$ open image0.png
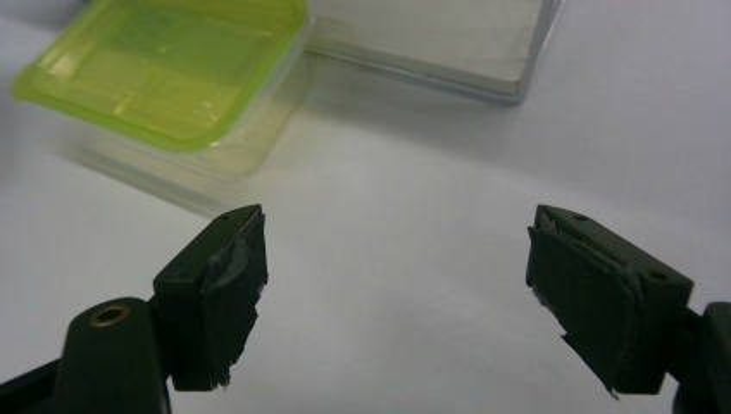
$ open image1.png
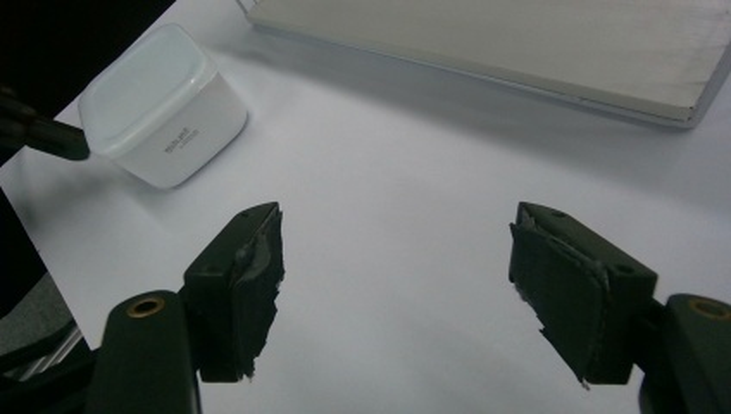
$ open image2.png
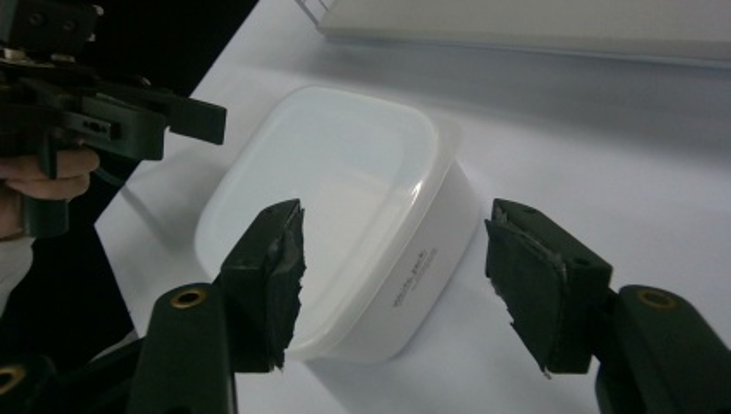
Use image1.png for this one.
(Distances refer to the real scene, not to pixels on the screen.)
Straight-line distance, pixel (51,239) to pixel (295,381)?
29.7 cm

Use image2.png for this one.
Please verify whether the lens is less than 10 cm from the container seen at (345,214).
no

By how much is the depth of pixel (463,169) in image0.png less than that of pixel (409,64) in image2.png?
6.9 cm

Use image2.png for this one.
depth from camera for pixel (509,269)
8.8 cm

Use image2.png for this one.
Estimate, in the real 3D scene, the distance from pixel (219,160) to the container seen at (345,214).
24.8 cm

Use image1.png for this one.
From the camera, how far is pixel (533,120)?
22.9 cm

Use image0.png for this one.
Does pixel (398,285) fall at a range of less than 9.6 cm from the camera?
no

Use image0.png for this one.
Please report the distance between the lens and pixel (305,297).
18.1 cm

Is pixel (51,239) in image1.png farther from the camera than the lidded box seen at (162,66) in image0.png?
yes

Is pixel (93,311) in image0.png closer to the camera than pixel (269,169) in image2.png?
yes

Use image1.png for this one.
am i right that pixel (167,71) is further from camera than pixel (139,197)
no

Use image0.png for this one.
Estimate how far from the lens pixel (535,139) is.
19.7 cm

